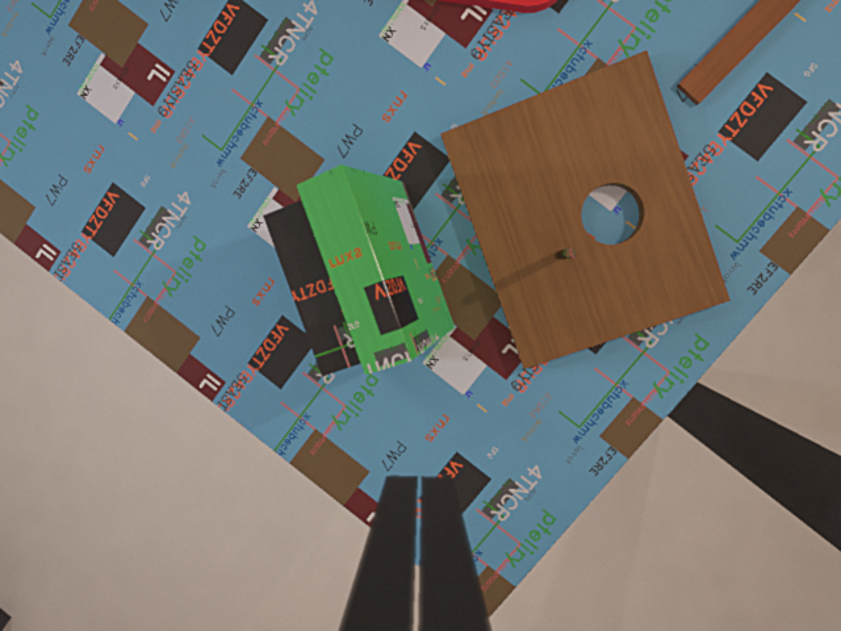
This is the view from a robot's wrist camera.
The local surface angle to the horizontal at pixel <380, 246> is 78 degrees.
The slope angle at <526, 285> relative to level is 0 degrees.
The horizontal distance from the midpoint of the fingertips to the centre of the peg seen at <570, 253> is 95 mm.
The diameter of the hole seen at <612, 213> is 47 mm.
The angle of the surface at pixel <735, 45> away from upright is 90 degrees.
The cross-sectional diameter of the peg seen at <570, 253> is 7 mm.
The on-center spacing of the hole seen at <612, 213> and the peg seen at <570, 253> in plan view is 51 mm.
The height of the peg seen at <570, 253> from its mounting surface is 55 mm.
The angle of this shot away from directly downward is 8 degrees.
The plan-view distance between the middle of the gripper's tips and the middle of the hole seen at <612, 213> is 146 mm.
